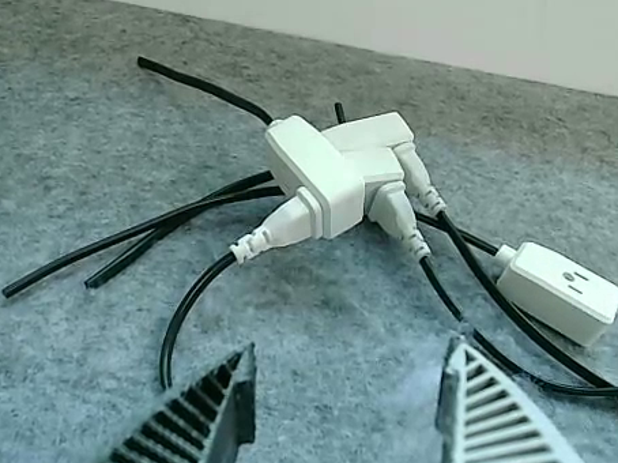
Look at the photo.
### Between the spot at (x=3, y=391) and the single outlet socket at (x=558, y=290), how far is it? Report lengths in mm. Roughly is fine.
219 millimetres.

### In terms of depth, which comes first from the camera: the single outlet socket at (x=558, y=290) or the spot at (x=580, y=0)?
The single outlet socket at (x=558, y=290).

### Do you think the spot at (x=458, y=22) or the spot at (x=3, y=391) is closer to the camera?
The spot at (x=3, y=391).

